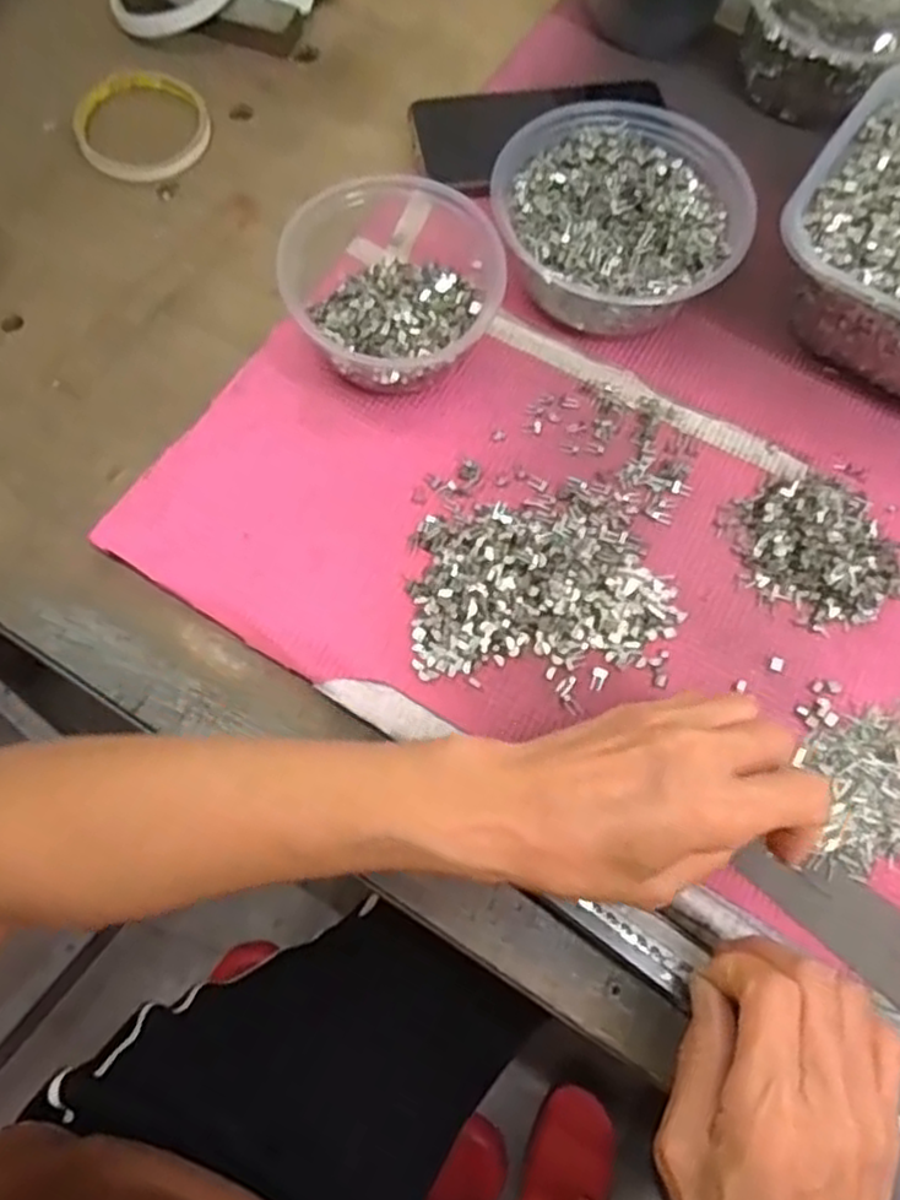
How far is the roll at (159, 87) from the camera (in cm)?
53.6
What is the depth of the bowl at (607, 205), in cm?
47.1
